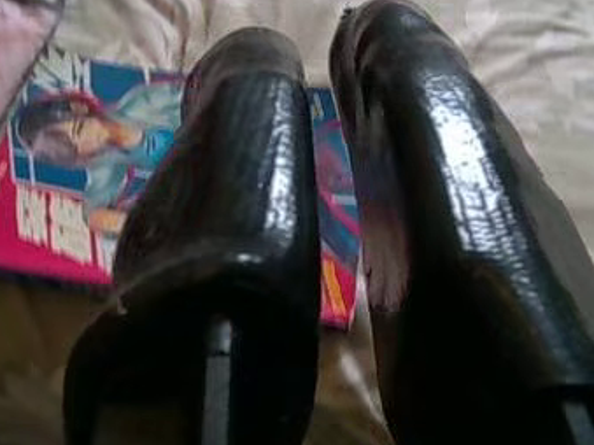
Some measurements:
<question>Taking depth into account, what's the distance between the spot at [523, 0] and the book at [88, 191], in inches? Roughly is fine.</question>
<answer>14 inches</answer>
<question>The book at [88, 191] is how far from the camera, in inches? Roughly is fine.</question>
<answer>15 inches</answer>
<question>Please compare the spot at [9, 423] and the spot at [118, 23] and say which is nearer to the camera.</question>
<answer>the spot at [9, 423]</answer>
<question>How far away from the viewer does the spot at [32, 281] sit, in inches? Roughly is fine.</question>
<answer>14 inches</answer>
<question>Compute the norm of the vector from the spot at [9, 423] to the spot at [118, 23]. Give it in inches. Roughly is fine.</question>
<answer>10 inches</answer>
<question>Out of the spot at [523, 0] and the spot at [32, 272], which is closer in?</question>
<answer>the spot at [32, 272]</answer>
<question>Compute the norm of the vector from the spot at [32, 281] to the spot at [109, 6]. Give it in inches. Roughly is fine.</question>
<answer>8 inches</answer>
